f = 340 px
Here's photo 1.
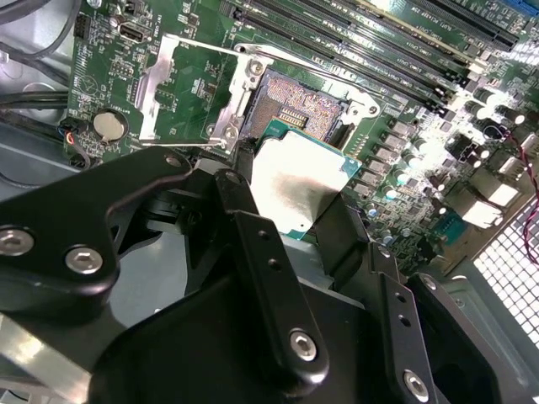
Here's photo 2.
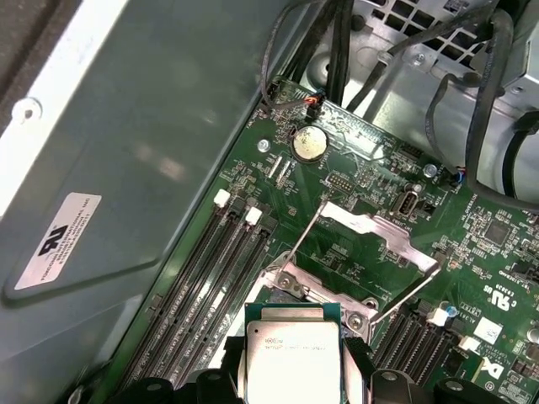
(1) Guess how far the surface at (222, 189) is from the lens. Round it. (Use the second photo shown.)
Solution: about 19 centimeters
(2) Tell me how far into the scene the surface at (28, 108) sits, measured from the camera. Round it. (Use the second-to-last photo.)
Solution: about 23 centimeters
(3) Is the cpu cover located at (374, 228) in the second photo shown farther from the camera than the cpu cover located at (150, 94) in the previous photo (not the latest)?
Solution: no
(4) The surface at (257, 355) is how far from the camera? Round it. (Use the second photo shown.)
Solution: about 15 centimeters
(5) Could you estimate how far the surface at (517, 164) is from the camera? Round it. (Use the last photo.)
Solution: about 20 centimeters
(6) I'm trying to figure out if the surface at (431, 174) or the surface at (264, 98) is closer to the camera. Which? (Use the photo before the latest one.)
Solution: the surface at (264, 98)
